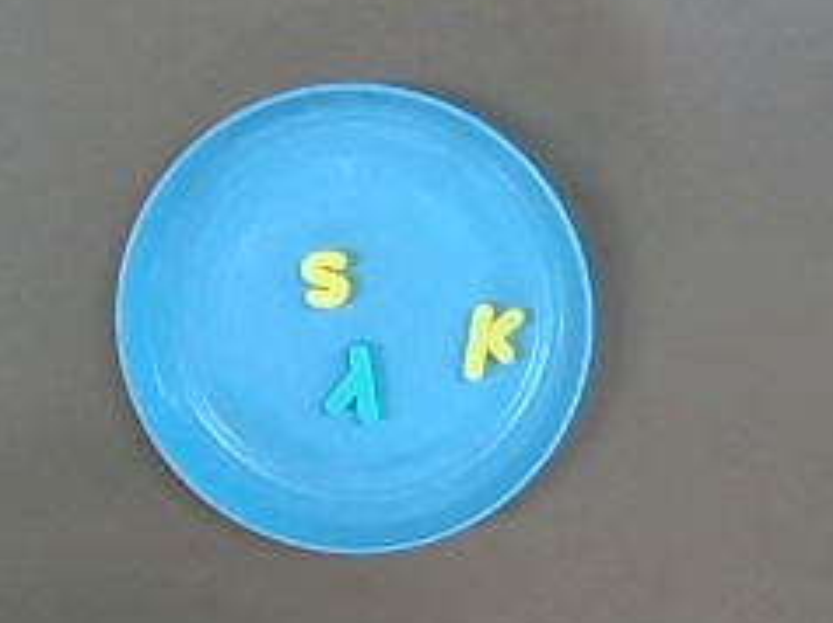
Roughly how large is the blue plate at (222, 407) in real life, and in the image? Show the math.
Physical size ≈ 19.8 cm
Opposite edges: (186, 149), (522, 486)
Apparent size = √((522 − 186)² + (486 − 149)²) = 476 px
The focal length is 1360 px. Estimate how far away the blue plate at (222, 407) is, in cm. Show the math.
Distance = focal length × physical size ÷ apparent size = 1360 × 19.8 ÷ 476 = 56.6 cm
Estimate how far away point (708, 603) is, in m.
0.606
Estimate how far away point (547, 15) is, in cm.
57.5
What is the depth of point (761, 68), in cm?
57.9
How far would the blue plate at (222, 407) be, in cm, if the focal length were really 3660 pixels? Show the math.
Distance = focal length × physical size ÷ apparent size = 3660 × 19.8 ÷ 476 = 152.2 cm
